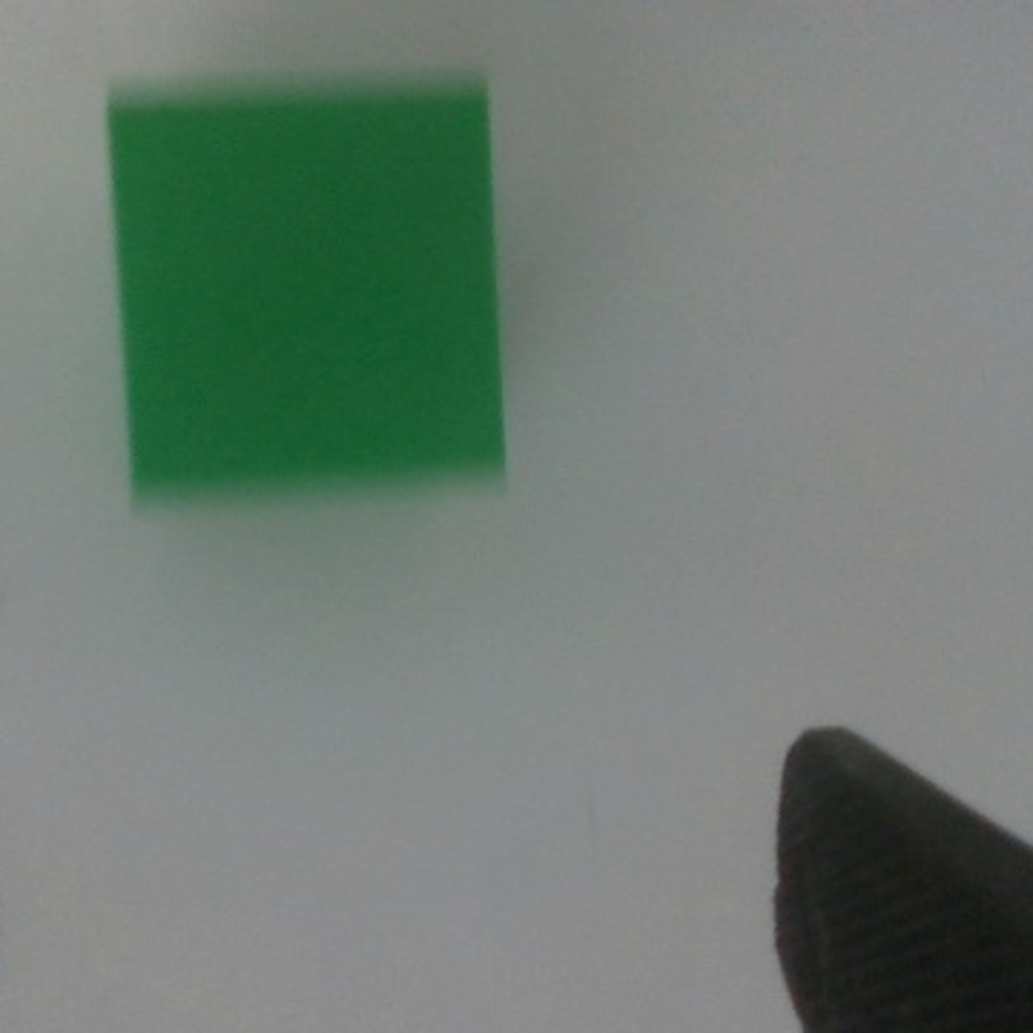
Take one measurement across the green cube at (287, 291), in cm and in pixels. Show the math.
Actual span ~ 4.9 cm
Edge pixels: (119, 300), (495, 280)
Span in pixels = sqrt((495 - 119)**2 + (300 - 280)**2) = 377 px
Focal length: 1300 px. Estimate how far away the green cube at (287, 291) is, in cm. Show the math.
Depth = focal length * actual span / span in pixels = 1300 * 4.9 / 377 = 16.9 cm
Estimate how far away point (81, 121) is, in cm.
21.6
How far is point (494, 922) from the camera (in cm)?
22.9
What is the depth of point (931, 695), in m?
0.23
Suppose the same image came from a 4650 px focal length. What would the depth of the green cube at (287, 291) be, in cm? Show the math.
Depth = focal length * actual span / span in pixels = 4650 * 4.9 / 377 = 60.4 cm
